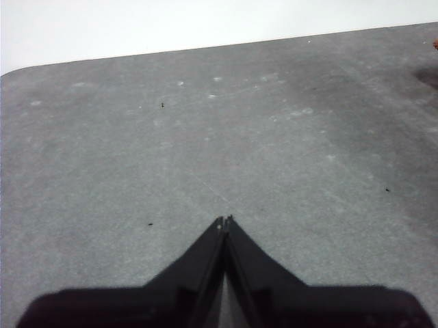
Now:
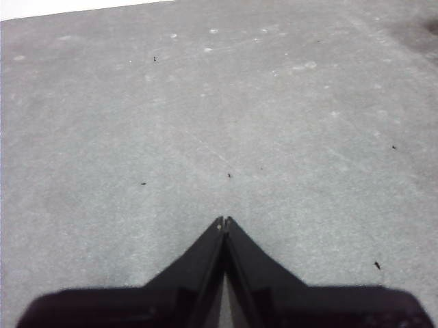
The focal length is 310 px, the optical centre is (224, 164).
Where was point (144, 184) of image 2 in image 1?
[150, 224]
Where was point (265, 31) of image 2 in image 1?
[265, 79]
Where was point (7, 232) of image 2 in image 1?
[20, 271]
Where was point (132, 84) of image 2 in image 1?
[141, 128]
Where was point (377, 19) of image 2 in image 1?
[369, 68]
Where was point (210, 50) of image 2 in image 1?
[214, 96]
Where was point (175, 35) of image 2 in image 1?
[182, 82]
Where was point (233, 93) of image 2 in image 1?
[235, 137]
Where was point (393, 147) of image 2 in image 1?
[387, 189]
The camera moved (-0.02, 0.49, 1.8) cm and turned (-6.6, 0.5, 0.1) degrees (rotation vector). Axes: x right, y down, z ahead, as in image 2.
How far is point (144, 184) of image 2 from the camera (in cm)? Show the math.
In image 1: (150, 224)
Lens distortion: small
With the camera's turn undone = (150, 224) rotated by (6.6, -0.5, -0.1) degrees = (148, 188)
Parallax in x = 148 - 144 = 4 px, too small to triangulate
Depth by eye: about 25.7 cm
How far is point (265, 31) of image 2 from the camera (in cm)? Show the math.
In image 1: (265, 79)
Lens distortion: small
With the camera's turn undone = (265, 79) rotated by (6.6, -0.5, -0.1) degrees = (264, 39)
Parallax in y = 39 - 31 = 8 px, too small to triangulate
Depth by eye: about 49.0 cm
